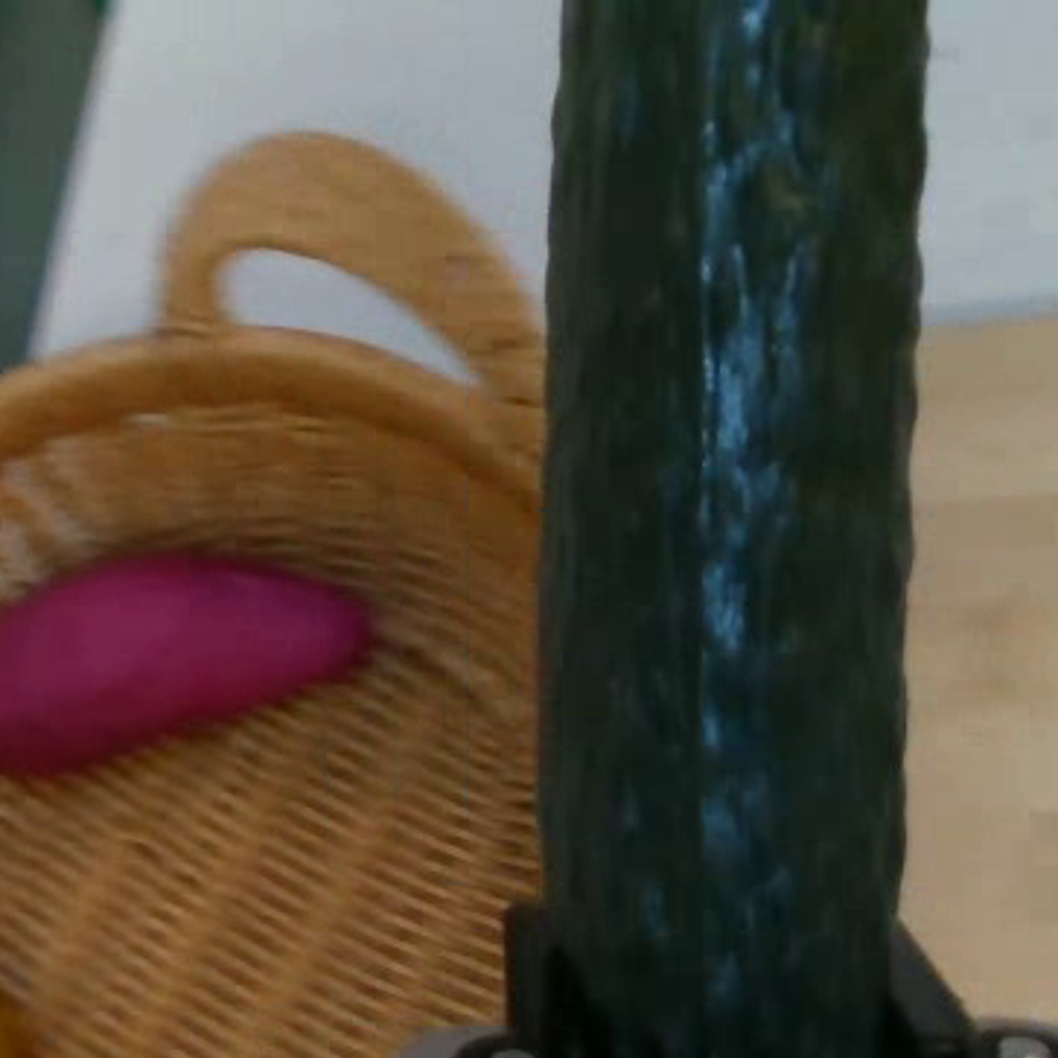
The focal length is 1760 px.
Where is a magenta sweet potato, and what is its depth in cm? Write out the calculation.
Location: (147, 663)
Endpoints: (116, 560), (173, 735)
Apparent span = √((173 - 116)² + (735 - 560)²) = 184 px
True span ≈ 4.4 cm
Depth = focal length × true span / apparent span = 1760 × 4.4 / 184 = 42.1 cm
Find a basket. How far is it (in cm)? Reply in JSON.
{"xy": [170, 963], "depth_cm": 43.3}
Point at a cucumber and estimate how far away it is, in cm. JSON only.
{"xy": [727, 581], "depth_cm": 14.3}
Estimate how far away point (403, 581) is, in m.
0.434
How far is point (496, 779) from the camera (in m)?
0.414
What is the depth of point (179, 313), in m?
0.389
